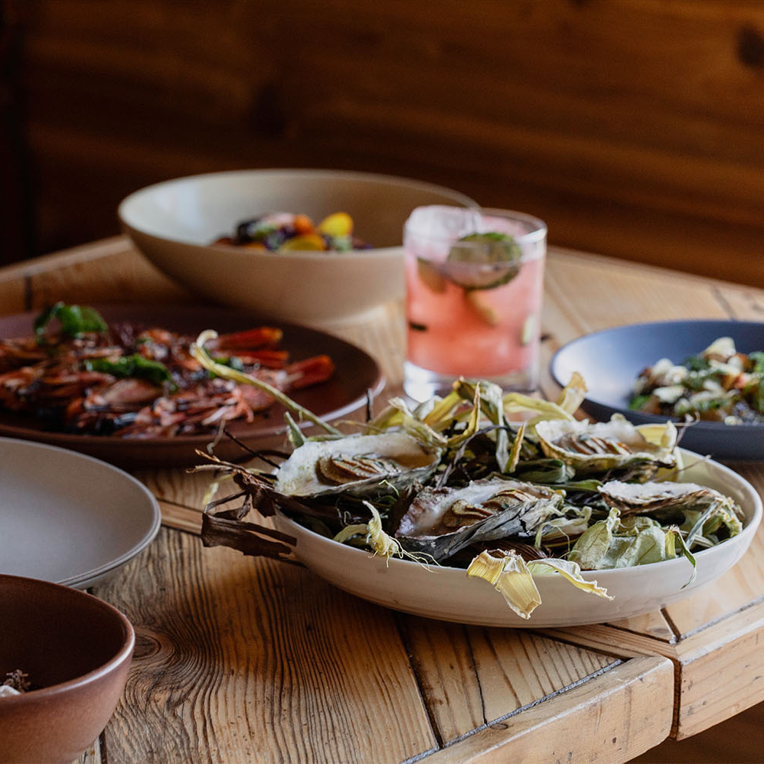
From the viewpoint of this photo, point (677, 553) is 34.5 in away.
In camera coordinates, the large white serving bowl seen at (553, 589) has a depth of 33.2 in.
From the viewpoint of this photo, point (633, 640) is 35.2 in away.
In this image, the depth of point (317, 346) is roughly 51.1 in.
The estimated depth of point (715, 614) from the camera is 36.2 in.
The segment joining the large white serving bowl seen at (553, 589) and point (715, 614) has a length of 4.9 in.
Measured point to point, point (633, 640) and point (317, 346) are 17.8 in apart.
